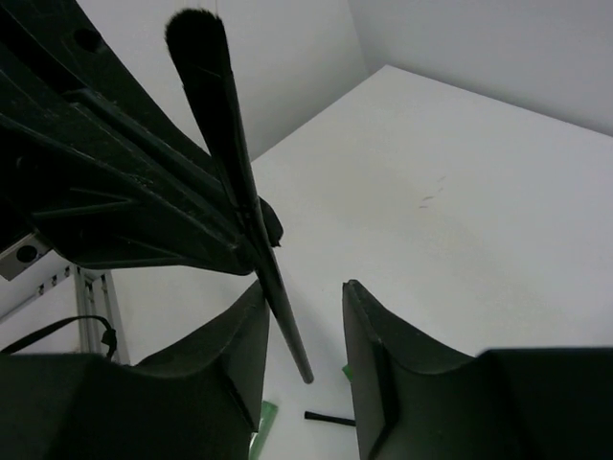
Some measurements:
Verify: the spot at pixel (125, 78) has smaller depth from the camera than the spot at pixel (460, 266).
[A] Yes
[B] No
A
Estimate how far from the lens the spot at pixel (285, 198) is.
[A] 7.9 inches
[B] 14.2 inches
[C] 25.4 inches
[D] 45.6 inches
C
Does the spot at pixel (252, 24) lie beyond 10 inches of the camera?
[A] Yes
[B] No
A
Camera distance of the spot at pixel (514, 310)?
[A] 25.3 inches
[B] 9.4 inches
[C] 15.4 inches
C
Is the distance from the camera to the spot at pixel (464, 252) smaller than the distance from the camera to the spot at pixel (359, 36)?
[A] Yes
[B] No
A
